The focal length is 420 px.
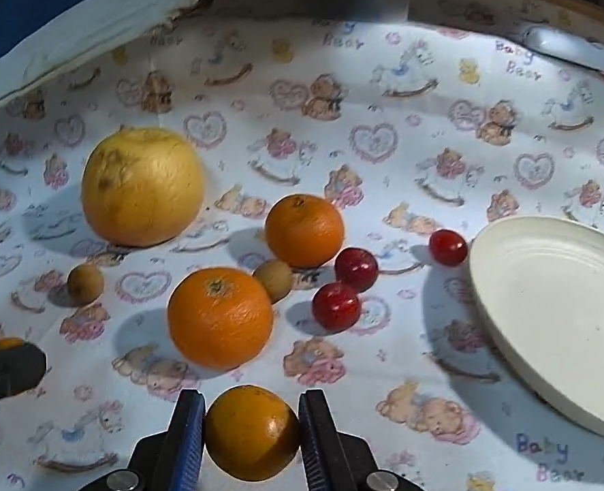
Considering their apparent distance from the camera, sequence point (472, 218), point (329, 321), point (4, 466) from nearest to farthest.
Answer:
point (4, 466)
point (329, 321)
point (472, 218)

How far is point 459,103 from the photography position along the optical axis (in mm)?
280

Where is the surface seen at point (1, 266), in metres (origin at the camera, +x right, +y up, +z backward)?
(-0.229, -0.010, -0.261)

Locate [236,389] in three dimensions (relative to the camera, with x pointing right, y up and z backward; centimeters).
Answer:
(-1.8, -4.0, -11.1)

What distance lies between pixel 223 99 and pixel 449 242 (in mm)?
196

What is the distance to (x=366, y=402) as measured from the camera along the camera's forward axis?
0.18 meters

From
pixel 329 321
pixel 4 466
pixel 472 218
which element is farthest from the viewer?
pixel 472 218

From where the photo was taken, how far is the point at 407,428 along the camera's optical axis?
0.17m

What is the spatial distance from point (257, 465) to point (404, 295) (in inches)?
6.53

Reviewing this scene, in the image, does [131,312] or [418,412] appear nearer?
[418,412]

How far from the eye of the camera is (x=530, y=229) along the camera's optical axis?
0.909 ft

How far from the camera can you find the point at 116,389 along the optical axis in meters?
0.18

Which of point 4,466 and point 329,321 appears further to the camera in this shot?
point 329,321

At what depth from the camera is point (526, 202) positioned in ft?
1.02

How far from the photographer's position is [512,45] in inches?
10.06

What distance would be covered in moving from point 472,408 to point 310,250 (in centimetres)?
12.7

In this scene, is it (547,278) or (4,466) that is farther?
(547,278)

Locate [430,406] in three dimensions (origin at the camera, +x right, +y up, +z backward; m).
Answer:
(0.061, -0.073, -0.178)

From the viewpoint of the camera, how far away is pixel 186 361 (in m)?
0.20

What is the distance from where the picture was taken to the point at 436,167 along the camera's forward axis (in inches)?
12.23

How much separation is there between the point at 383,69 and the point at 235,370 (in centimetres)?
22.2

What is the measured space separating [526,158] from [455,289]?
0.439 ft

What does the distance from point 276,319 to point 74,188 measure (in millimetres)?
250
